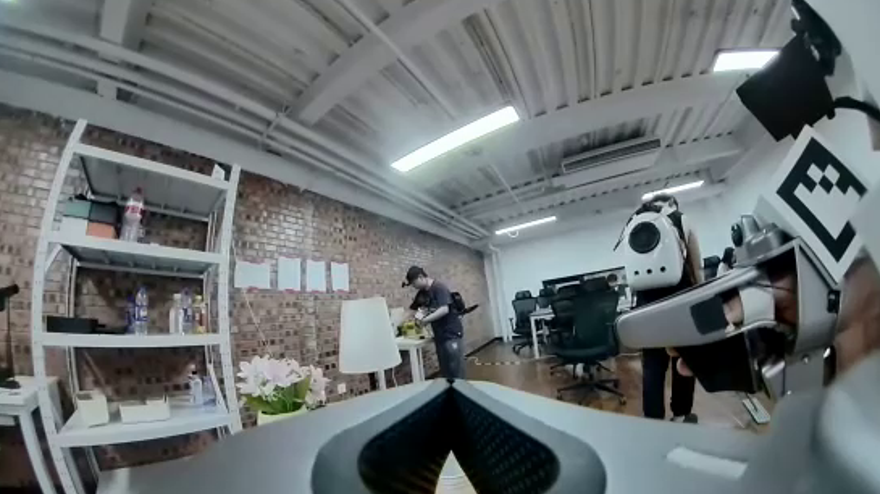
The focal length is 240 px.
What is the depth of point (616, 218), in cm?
434.3
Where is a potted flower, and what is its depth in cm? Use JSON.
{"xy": [280, 389], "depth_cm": 42.3}
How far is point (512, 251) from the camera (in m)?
5.536
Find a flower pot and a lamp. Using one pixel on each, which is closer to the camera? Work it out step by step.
Flower pot: pixel (262, 417), depth: about 38.7 cm
Lamp: pixel (367, 339), depth: about 53.0 cm
Comparison: 38.7 < 53.0
Closer to the camera: flower pot
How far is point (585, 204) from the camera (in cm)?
464.4
